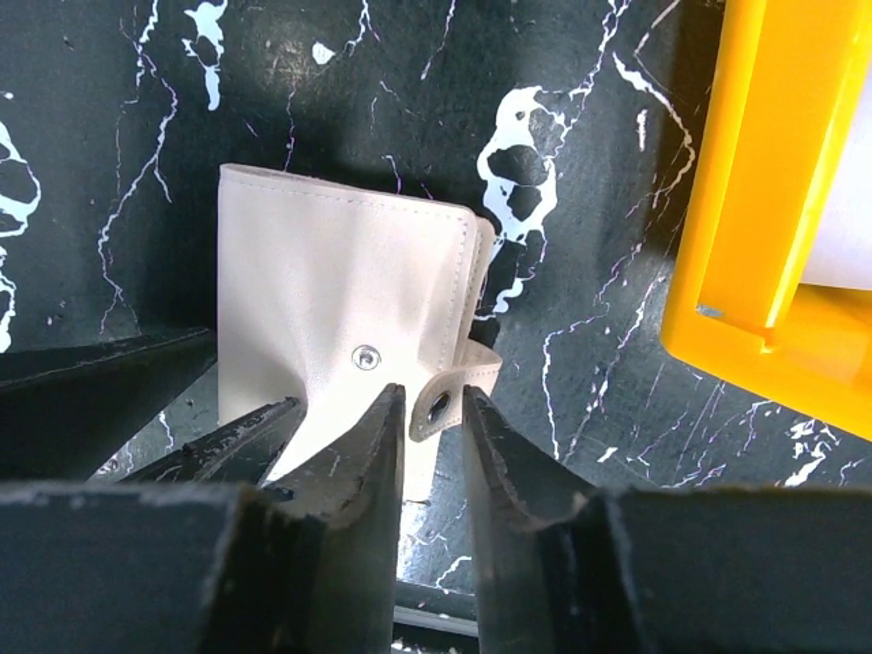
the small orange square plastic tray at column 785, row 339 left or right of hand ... Right
